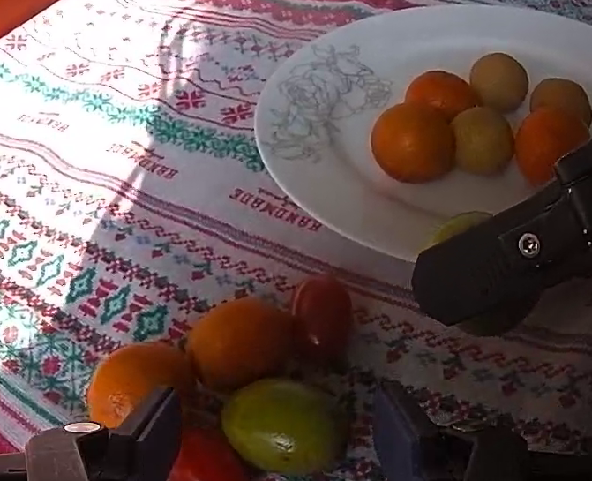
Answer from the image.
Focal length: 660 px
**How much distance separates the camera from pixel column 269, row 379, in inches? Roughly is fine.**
Pixel column 269, row 379 sits about 7 inches away.

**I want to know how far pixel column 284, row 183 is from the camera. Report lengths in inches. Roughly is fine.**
Approximately 9 inches.

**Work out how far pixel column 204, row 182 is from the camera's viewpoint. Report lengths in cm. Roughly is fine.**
27 centimeters.

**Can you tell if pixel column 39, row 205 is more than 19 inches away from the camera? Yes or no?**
no

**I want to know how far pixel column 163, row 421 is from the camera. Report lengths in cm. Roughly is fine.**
The depth is 12 centimeters.

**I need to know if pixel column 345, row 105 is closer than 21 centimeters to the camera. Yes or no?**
no

